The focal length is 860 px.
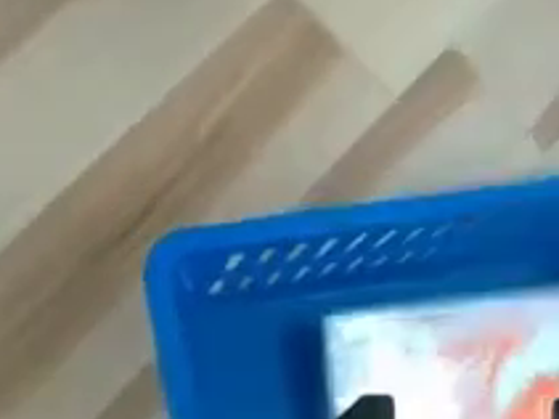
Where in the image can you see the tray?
(449,253)

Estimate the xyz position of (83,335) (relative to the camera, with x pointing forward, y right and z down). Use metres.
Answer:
(0.213, -0.046, 0.031)

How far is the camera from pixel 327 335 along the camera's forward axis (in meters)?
0.212

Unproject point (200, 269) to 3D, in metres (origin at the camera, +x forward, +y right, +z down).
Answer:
(0.175, -0.015, 0.012)

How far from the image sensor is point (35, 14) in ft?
0.738

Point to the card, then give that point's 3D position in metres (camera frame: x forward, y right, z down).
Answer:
(462,367), at (0.213, 0.047, 0.040)

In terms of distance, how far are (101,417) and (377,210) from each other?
8.6cm

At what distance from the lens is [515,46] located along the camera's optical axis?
0.258 meters

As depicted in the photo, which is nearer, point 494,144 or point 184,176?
point 184,176

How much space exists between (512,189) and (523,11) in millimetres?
94

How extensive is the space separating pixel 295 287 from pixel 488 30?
10.2cm

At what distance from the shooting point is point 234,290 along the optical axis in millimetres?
211

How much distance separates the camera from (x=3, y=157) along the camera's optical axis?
217 mm

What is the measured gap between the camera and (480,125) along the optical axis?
250mm

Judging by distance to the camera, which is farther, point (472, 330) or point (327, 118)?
point (327, 118)

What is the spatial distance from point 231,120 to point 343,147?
31mm

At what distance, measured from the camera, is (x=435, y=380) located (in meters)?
0.210

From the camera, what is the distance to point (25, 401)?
20.7 cm
